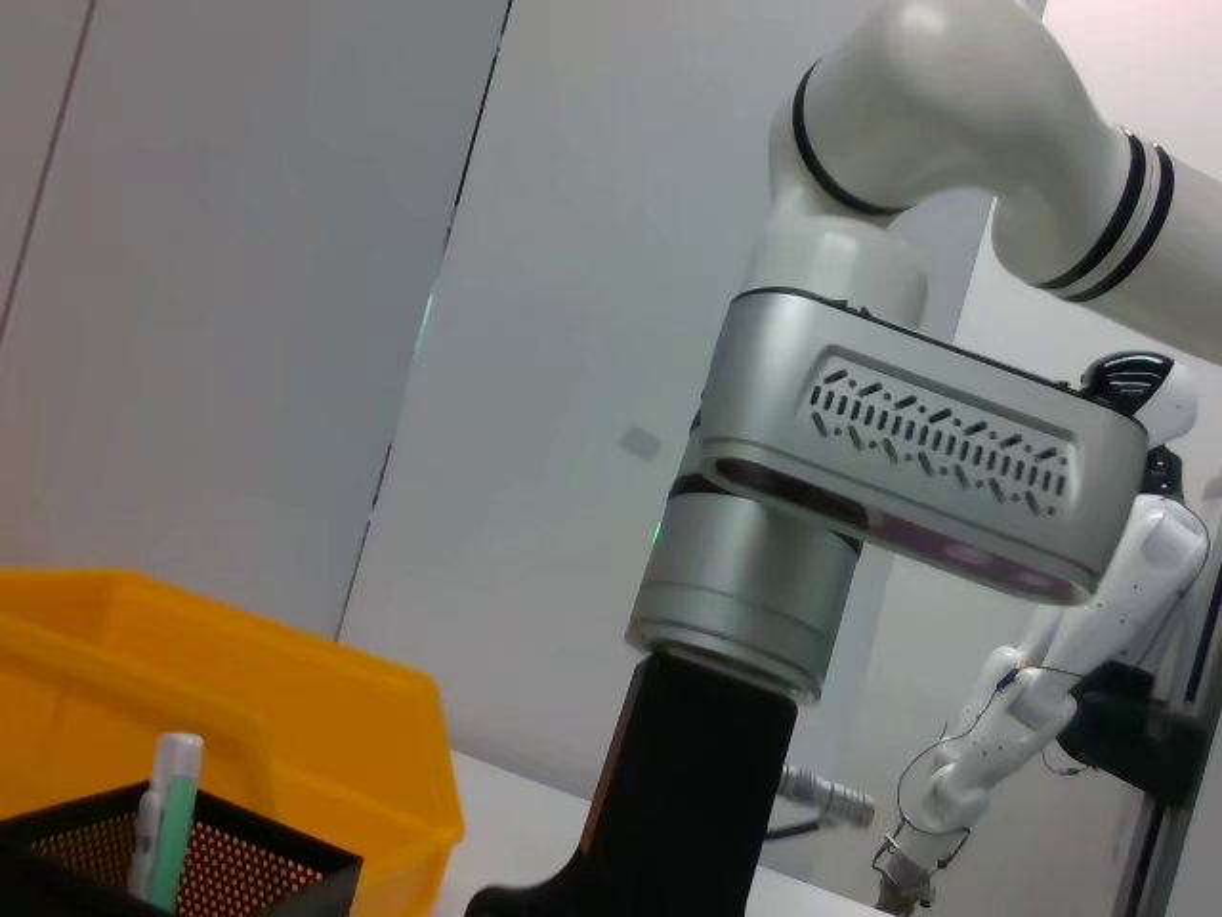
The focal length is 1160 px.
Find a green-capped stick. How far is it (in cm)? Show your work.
Location: (165, 812)
Endpoints: (139, 815), (189, 825)
Span in the image = √((189 − 139)² + (825 − 815)²) = 51 px
Actual span ≈ 1.4 cm
Distance from the camera = focal length × actual span ÷ span in the image = 1160 × 1.4 ÷ 51 = 31.8 cm
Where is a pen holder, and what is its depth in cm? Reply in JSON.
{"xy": [193, 870], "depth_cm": 34.9}
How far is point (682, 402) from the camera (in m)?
0.90
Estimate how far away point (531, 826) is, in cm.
77.1
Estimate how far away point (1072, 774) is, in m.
2.58
